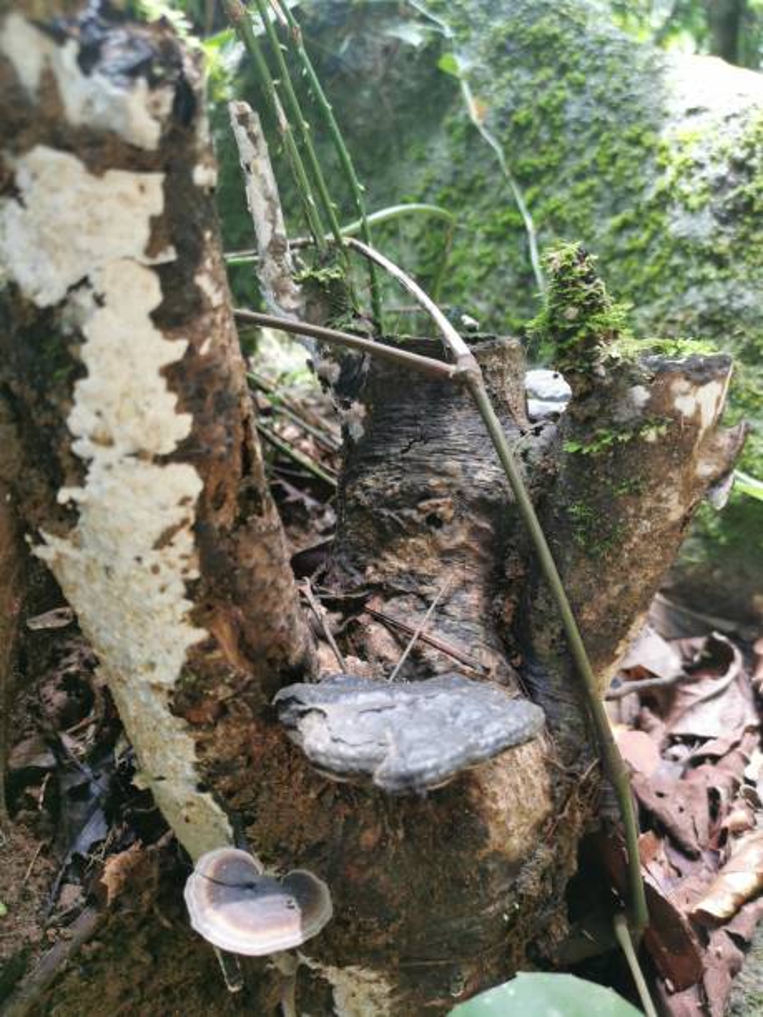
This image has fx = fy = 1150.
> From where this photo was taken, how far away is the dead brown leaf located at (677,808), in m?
0.613 m.
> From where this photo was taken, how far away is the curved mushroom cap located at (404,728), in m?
0.398 m.
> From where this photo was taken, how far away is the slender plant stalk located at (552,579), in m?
0.488 m.
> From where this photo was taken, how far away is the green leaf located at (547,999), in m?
0.422 m.
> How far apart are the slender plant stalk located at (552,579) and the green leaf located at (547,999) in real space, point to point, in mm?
165 mm.
